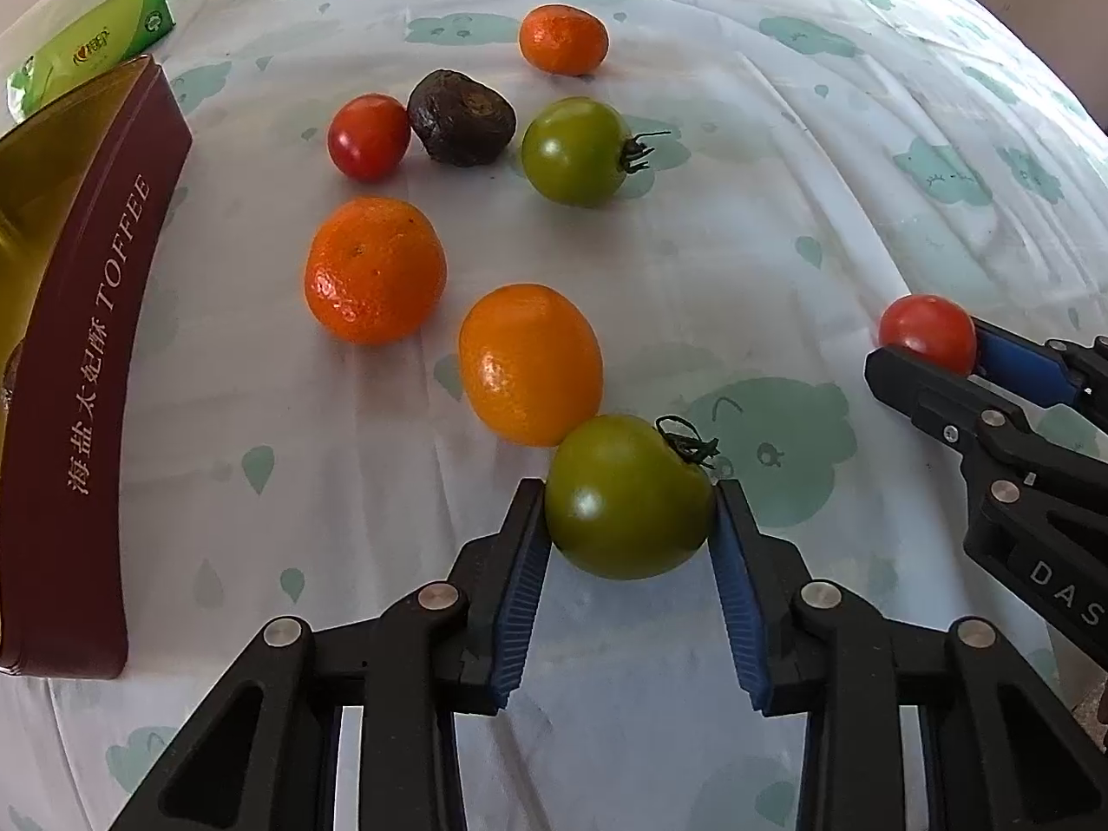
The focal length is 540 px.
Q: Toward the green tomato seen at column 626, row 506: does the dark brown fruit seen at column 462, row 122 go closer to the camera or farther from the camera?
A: closer
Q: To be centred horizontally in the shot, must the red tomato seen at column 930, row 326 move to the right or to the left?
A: left
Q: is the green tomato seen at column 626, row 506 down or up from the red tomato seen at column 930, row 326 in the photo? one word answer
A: down
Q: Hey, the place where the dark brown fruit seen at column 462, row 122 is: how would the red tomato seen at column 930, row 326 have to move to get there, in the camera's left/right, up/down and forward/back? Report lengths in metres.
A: 0.146 left, 0.068 up and 0.015 forward
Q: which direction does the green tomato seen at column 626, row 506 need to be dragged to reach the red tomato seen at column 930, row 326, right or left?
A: right
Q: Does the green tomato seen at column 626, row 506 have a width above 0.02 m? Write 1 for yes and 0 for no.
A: 1
